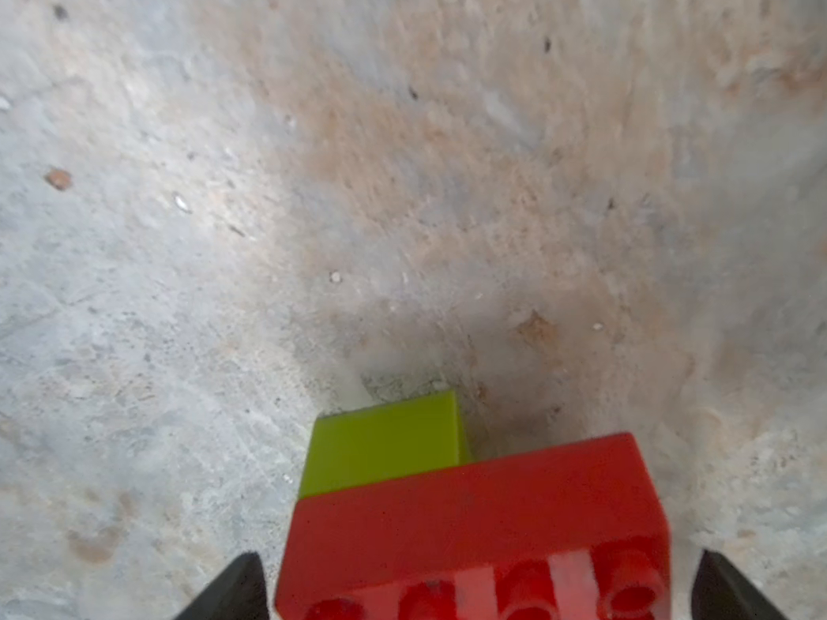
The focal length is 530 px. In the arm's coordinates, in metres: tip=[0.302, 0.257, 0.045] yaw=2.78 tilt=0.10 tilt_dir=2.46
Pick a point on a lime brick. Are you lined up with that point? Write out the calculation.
Lime brick: at (382, 441)
Going straight down, the gripper lands at: (475, 575)
Error right in the picture: about -0.017 m
Error up in the picture: about 0.012 m
Picture right, in the arm's axes = (cos(yaw), sin(yaw)) = (cos(2.78), sin(2.78)) = (-0.935, 0.354)
Picture up, in the arm's axes = (-sin(yaw), cos(yaw)) = (-0.354, -0.935)
Move = error right * picture right + error up * picture up = -0.017 * (-0.935, 0.354) + 0.012 * (-0.354, -0.935) = (0.012, -0.017) m
Target = tip + move = (0.302, 0.257) + (0.012, -0.017) = (0.314, 0.240) m
Length of the move = sqrt(0.012^2 + (-0.017)^2) = 0.021 m
Lined up (within 0.02 m)? 0.021 >= 0.02, so no
